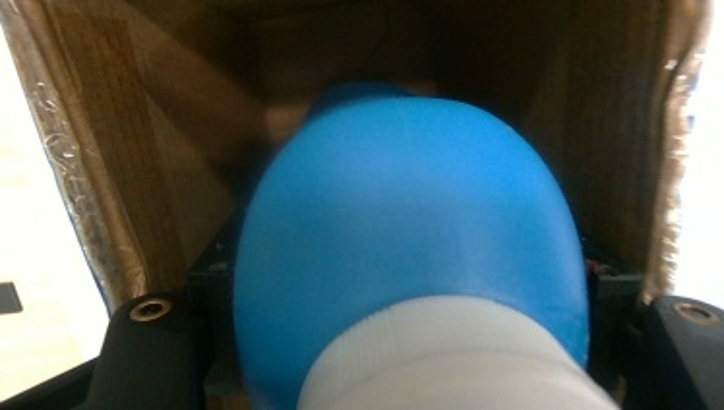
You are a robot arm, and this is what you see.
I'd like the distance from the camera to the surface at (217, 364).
3.1 in
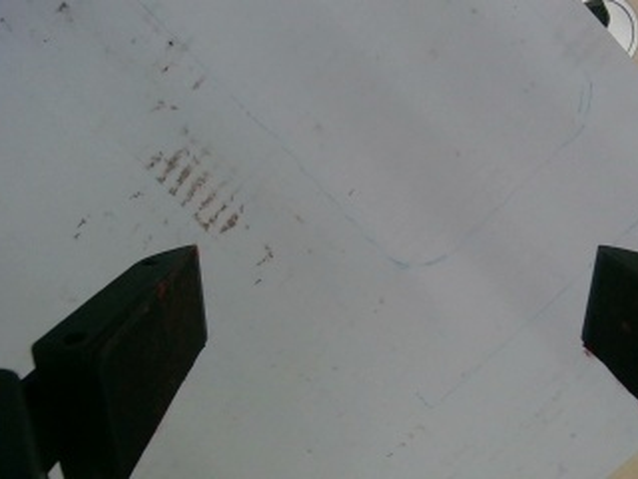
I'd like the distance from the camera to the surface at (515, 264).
10.5 in
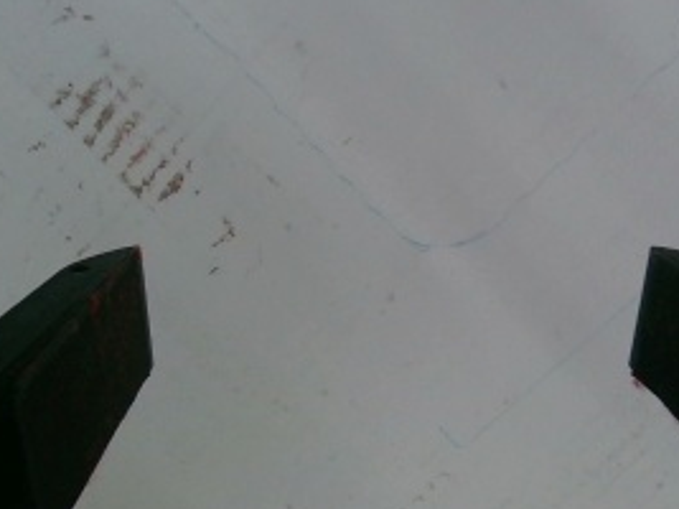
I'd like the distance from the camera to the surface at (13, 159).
9.8 in
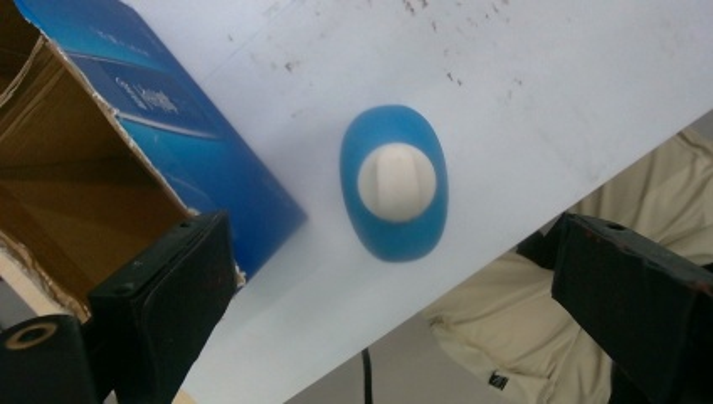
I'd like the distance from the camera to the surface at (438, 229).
7.5 in
